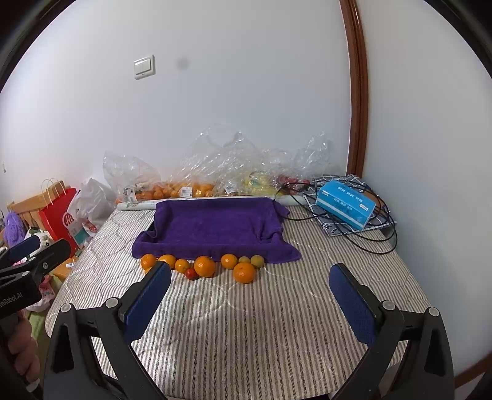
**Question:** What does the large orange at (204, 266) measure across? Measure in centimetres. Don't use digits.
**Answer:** Four centimetres

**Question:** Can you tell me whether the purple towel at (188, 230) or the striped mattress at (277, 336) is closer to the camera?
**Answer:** The striped mattress

